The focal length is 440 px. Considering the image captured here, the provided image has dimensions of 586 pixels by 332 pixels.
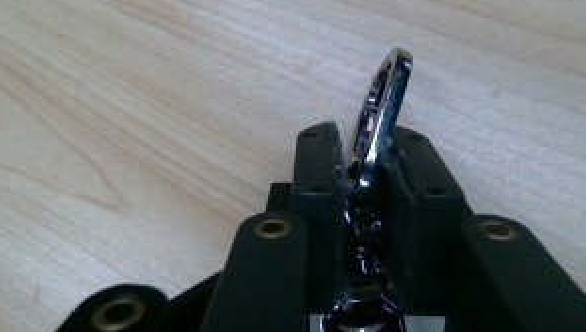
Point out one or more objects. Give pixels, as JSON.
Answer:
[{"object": "shiny metal keyring clip", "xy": [383, 103]}]

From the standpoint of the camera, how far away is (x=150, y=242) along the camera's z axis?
11.6 centimetres

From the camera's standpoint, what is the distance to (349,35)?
123 millimetres

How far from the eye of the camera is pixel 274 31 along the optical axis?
4.99 inches

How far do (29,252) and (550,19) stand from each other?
0.508ft

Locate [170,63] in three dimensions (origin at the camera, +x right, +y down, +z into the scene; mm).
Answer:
(-35, -30, 129)

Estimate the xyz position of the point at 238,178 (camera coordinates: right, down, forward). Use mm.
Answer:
(-14, 3, 117)

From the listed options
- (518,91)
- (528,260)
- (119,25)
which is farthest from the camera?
(119,25)

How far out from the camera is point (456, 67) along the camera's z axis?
11.7cm

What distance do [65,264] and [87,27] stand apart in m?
0.070

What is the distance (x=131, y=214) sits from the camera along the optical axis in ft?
0.388

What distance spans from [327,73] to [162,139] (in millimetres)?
49

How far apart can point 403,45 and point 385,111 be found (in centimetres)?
4.0

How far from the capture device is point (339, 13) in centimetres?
12.6

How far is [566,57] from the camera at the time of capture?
113mm

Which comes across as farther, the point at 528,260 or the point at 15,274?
the point at 15,274

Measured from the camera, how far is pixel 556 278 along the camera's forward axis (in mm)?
59
